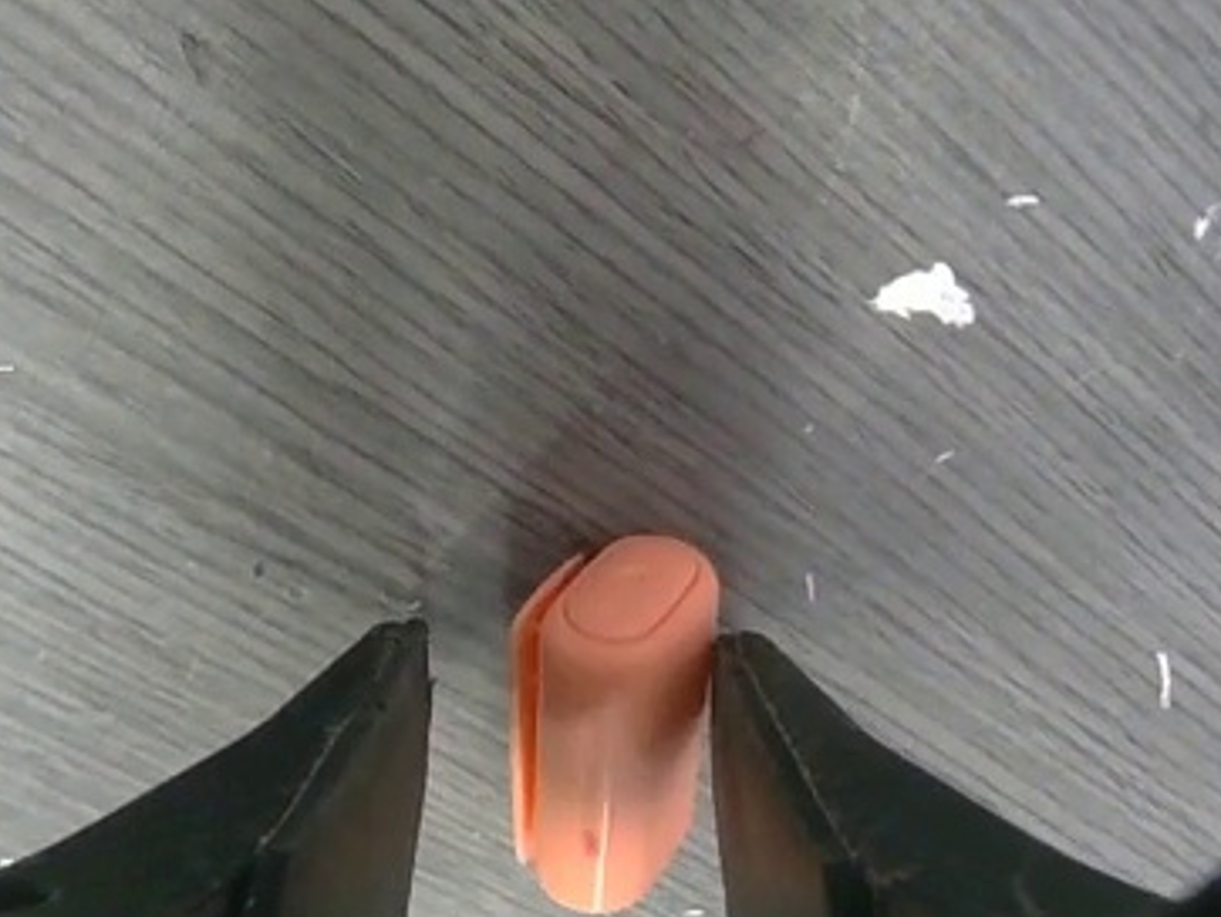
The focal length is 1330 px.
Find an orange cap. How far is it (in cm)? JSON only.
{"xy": [615, 638], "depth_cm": 13.4}
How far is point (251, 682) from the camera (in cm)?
15.8
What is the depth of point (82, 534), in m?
0.14
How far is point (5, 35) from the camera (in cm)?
11.4
